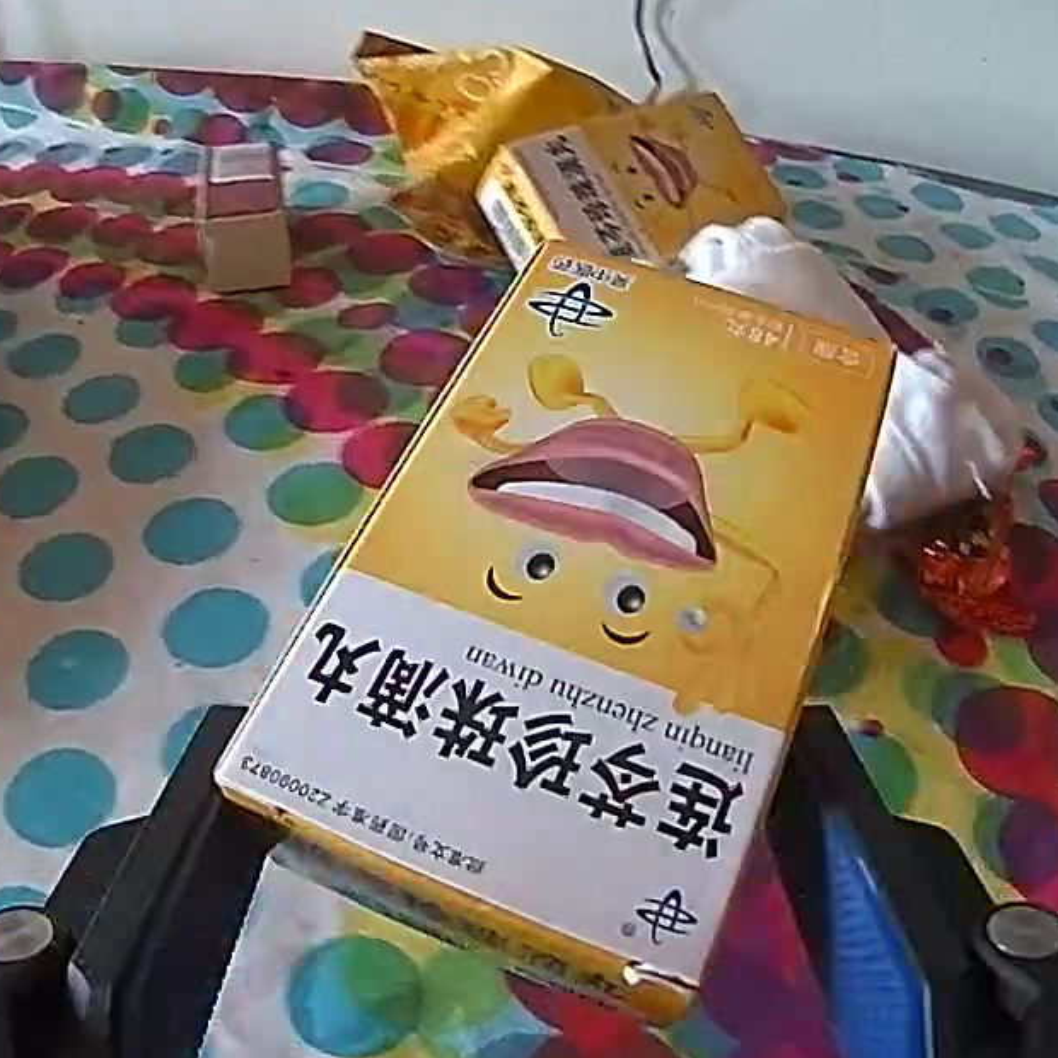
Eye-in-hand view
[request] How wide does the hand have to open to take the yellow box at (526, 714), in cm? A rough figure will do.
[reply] 5 centimeters
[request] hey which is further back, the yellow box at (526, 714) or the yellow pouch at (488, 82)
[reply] the yellow pouch
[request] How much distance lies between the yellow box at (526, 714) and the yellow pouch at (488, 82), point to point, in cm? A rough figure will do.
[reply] 30 centimeters
